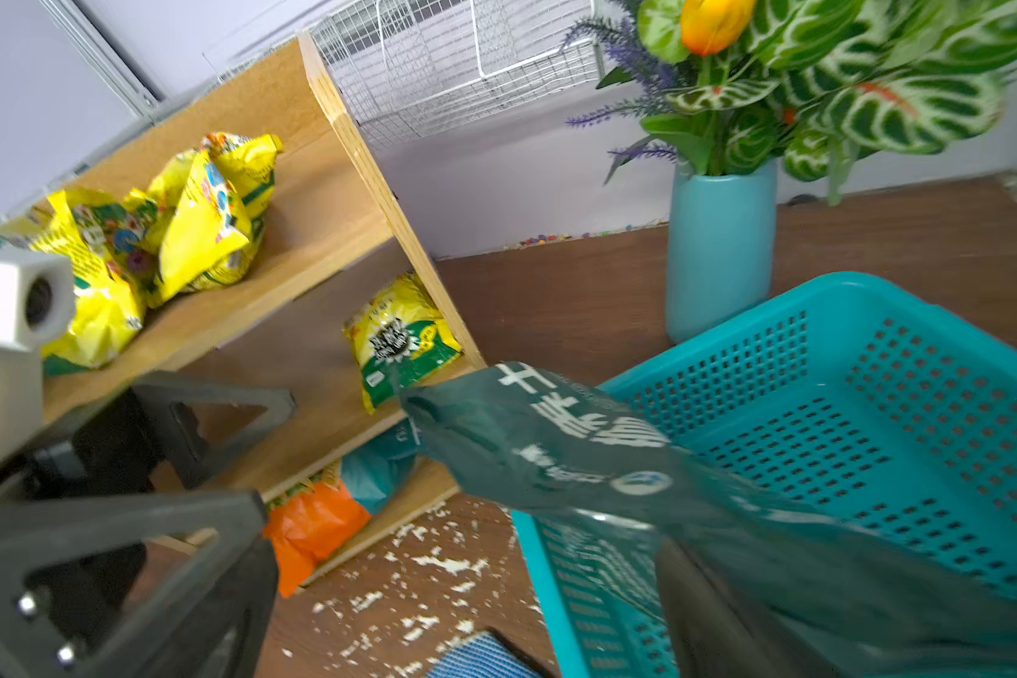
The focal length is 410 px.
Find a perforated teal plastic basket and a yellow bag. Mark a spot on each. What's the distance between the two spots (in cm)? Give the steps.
Perforated teal plastic basket: pixel (846, 395), depth ≈ 36.6 cm
Yellow bag: pixel (211, 200), depth ≈ 27.6 cm
Offset across the image ≈ 53.4 cm
Depth offset = 36.6 − 27.6 = 9.0 cm
Straight-line distance = √(offset across the image² + depth offset²) = √(53.4² + 9.0²) = 54.2 cm
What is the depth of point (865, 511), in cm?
31.4
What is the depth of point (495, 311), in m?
0.65
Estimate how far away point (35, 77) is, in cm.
63.7
